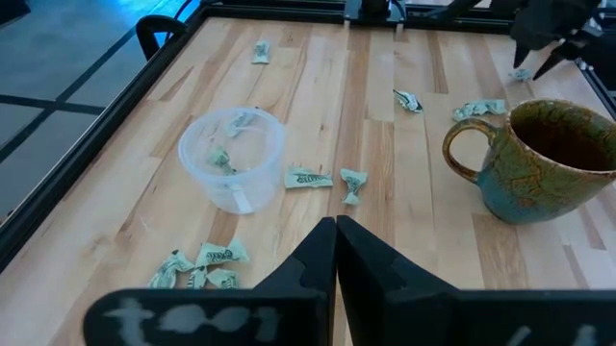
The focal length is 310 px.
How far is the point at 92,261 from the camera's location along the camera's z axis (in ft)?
1.061

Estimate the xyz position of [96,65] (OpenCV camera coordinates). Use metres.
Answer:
(-1.457, -0.755, 2.104)

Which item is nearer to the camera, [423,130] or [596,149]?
[596,149]

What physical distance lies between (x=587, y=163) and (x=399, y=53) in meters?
0.361

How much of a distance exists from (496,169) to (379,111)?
0.660 ft

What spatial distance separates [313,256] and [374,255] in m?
0.015

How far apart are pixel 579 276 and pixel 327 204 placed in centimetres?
26.5

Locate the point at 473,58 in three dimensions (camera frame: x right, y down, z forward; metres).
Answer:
(0.296, -0.215, 0.562)

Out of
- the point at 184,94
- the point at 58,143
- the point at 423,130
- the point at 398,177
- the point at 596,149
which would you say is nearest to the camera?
the point at 596,149

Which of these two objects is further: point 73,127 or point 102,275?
point 73,127

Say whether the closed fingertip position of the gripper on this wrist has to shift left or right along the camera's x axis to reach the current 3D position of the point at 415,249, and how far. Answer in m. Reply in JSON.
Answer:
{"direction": "right", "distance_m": 0.101}

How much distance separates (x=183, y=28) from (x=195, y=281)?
503 mm

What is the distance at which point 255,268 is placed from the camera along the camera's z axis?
1.043 feet

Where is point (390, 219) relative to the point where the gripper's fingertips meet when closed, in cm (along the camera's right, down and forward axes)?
(8.0, 3.0, 24.3)

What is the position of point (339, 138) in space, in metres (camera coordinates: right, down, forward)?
(0.040, -0.052, 0.434)

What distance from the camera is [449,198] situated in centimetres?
36.9

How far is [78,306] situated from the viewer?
296 mm

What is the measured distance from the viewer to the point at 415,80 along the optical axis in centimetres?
52.0

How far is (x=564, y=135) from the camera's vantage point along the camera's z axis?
318 millimetres

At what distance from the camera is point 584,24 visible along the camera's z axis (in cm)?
40.9

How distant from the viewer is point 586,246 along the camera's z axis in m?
0.328

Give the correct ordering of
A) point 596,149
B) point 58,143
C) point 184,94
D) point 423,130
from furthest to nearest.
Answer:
point 58,143
point 184,94
point 423,130
point 596,149

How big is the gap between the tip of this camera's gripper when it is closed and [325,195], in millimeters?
264

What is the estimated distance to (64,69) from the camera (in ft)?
6.835

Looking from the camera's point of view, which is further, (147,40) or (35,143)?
(35,143)

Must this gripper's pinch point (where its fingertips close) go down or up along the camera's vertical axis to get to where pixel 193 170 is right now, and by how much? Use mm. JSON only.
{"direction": "up", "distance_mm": 24}

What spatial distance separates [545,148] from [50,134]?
7.065 ft
